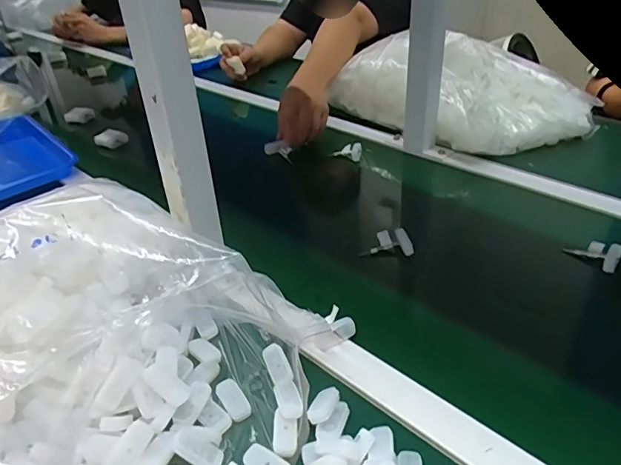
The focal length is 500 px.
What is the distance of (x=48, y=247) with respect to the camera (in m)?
0.446

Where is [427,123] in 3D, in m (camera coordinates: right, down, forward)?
(0.190, -0.178, 0.814)

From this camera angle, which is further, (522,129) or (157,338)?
(522,129)

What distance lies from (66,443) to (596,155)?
37.43 inches

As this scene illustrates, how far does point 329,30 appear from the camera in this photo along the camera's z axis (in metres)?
1.028

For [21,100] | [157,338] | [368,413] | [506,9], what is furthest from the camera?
[506,9]

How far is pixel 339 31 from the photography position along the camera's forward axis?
3.395ft

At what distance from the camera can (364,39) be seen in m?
1.072

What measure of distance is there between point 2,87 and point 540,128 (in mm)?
1248

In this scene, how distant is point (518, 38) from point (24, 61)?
1175 millimetres

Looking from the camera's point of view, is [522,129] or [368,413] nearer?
[368,413]

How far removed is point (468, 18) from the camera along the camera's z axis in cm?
180.8

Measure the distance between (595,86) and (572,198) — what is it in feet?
1.708

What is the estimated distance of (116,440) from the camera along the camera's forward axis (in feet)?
1.213

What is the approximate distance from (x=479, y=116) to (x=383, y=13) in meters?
0.627

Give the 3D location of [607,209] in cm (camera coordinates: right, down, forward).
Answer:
(41.1, -3.2, 69.1)

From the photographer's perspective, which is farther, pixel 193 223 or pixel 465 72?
pixel 465 72

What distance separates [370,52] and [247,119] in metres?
0.471

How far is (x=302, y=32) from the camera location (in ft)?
4.598

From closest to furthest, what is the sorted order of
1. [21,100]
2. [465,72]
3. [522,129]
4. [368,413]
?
[368,413]
[522,129]
[465,72]
[21,100]

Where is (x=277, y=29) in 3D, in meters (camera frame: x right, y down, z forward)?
(-0.086, -0.530, 1.302)

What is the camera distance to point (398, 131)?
0.913m

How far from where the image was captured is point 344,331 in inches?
19.03
